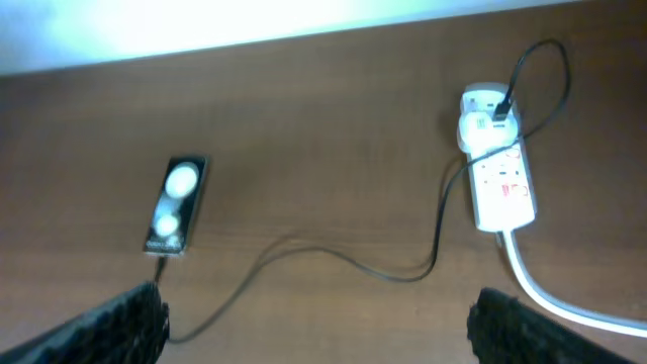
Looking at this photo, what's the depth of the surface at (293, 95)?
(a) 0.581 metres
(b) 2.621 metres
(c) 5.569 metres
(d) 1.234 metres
a
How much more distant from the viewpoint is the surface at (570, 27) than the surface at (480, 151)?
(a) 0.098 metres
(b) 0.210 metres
a
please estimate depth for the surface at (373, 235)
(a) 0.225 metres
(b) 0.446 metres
b
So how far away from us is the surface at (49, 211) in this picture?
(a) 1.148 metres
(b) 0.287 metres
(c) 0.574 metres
c
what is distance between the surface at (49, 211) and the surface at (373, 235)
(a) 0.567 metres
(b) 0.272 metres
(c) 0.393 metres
a
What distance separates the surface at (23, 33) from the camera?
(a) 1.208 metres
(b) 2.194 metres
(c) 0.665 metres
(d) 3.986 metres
c
